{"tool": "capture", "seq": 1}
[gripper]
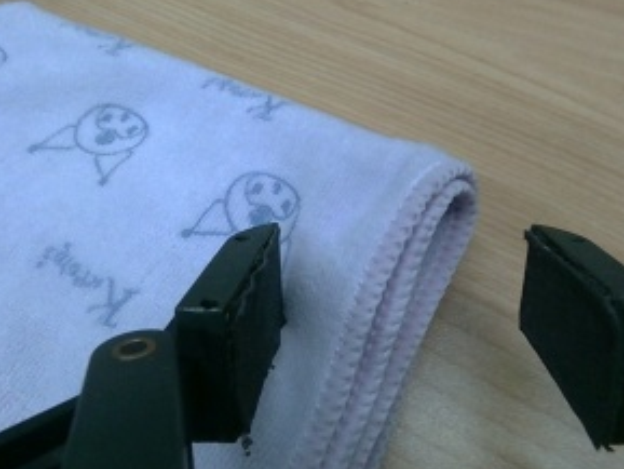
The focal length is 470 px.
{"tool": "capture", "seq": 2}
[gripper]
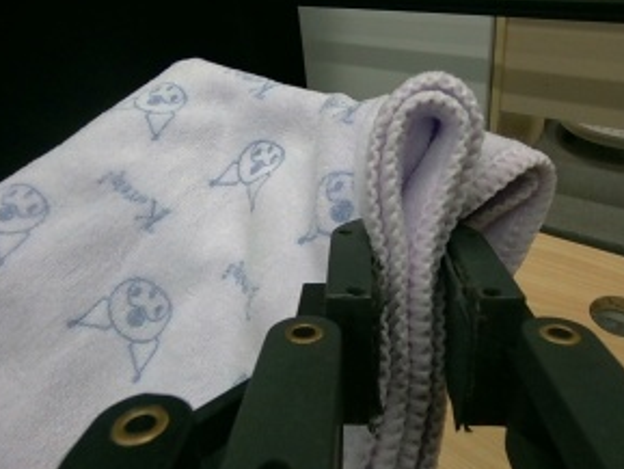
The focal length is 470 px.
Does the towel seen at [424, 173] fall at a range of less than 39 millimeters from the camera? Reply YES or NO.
NO
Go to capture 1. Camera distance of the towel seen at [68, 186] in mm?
122 millimeters
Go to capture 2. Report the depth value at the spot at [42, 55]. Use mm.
980 millimeters
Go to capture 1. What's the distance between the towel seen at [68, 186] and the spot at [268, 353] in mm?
73 millimeters
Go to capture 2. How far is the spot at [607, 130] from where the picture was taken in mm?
1599 millimeters
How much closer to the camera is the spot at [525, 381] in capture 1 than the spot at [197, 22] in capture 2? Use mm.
1102 millimeters
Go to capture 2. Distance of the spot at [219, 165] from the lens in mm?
168 millimeters
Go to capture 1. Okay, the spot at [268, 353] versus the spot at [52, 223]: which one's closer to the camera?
the spot at [268, 353]
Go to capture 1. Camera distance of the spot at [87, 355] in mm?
101 millimeters
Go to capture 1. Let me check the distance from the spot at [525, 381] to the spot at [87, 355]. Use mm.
99 millimeters
